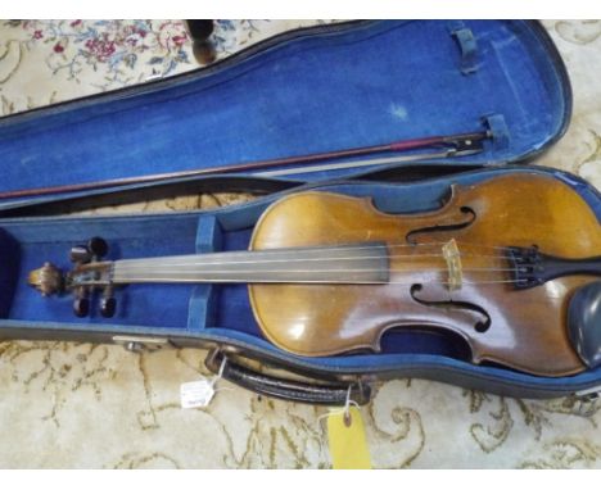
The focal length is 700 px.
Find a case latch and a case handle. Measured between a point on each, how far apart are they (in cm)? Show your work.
Case latch: pixel (141, 343), depth ≈ 69.3 cm
Case handle: pixel (287, 385), depth ≈ 67.1 cm
Difference across the image ≈ 14.9 cm
Depth difference = 69.3 − 67.1 = 2.2 cm
Straight-line distance = √(difference across the image² + depth difference²) = √(14.9² + 2.2²) = 15.1 cm
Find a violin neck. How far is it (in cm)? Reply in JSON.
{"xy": [262, 266], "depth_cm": 65.2}
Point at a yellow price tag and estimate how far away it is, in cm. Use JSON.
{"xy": [348, 440], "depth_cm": 69.3}
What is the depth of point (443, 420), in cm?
73.4
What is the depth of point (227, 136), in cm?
77.2
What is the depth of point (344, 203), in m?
0.689
